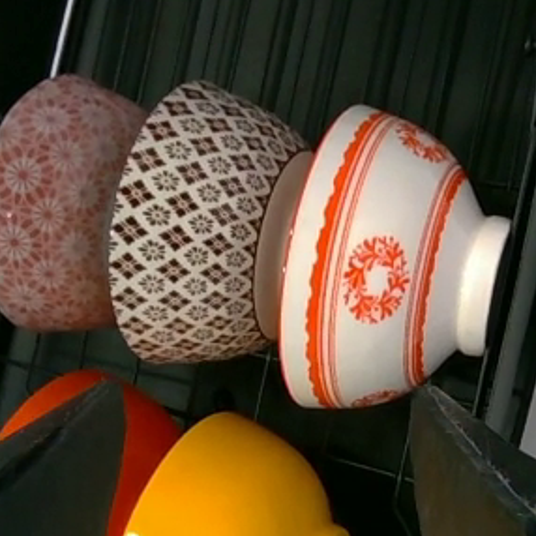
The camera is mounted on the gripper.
**Question:** how wide the red-on-white bowl at 392,252 is?
**Answer:** Around 68 mm

**Question:** How long is the red-on-white bowl at 392,252 physically?
**Answer:** Around 97 mm

**Question:** Tell me how far into the scene the red-on-white bowl at 392,252 sits, measured from the camera.
**Answer:** Around 230 mm

